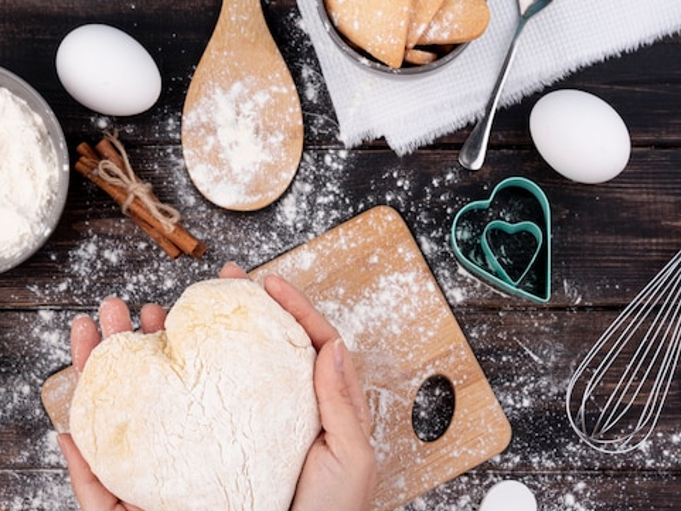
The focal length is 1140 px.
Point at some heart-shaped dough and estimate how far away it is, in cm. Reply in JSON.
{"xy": [204, 415], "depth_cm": 52.4}
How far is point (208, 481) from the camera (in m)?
0.524
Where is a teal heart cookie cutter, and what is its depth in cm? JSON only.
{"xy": [497, 258], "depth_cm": 61.2}
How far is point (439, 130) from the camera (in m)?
0.614
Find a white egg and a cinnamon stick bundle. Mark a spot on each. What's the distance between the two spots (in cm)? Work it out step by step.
White egg: at (108, 71), depth: about 56.6 cm
Cinnamon stick bundle: at (138, 205), depth: about 59.5 cm
Offset across the image: about 6.6 cm
Depth offset = 59.5 - 56.6 = 2.9 cm
Distance = sqrt(offset across the image^2 + depth offset^2) = sqrt(6.6^2 + 2.9^2) = 7.2 cm
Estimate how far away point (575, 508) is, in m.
0.623
